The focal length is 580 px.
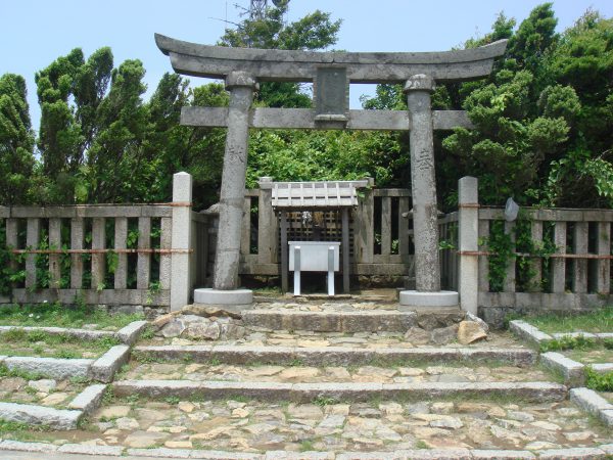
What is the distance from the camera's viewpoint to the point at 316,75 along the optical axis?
354 inches

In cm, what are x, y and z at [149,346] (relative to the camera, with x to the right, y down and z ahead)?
(-196, 145, 725)

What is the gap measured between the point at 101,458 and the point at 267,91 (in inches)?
818

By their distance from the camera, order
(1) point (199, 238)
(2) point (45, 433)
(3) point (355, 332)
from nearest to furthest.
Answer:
(2) point (45, 433) → (3) point (355, 332) → (1) point (199, 238)

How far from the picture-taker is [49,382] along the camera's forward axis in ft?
19.9

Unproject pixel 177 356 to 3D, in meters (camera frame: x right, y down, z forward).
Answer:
(-1.56, 1.52, 6.98)

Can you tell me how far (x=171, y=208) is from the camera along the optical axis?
854 centimetres

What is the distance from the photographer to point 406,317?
7.98 m

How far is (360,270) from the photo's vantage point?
36.0 ft

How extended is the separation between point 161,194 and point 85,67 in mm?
2541

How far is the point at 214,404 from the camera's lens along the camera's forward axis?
5957mm

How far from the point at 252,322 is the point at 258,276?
305 cm

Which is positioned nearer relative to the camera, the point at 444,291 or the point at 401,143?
the point at 444,291

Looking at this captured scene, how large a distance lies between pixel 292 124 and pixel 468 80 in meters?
2.87

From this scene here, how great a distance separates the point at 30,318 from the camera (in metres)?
8.00

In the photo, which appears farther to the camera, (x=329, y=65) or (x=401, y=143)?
(x=401, y=143)

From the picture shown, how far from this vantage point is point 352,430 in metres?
5.29

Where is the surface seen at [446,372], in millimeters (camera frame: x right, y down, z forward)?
(1603, 1627, 6613)

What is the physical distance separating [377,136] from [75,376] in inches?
323

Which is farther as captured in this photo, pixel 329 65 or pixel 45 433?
pixel 329 65

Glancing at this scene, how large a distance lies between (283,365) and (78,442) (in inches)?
100

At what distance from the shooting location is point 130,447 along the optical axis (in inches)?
191

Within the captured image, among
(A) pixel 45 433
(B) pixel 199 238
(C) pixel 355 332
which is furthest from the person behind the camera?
(B) pixel 199 238
